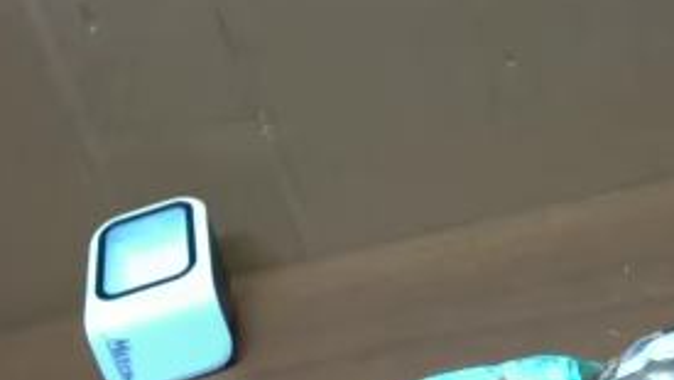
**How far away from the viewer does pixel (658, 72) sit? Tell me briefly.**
In camera coordinates, pixel (658, 72) has a depth of 22.3 in.

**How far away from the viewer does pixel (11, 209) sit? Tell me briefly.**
In camera coordinates, pixel (11, 209) has a depth of 27.4 in.

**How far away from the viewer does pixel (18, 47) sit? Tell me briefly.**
In camera coordinates, pixel (18, 47) has a depth of 25.2 in.

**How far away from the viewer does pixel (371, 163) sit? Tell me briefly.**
In camera coordinates, pixel (371, 163) has a depth of 24.7 in.

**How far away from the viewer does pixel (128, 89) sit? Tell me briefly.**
In camera coordinates, pixel (128, 89) has a depth of 25.1 in.

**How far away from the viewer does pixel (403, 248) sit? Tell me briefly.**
In camera coordinates, pixel (403, 248) has a depth of 24.5 in.

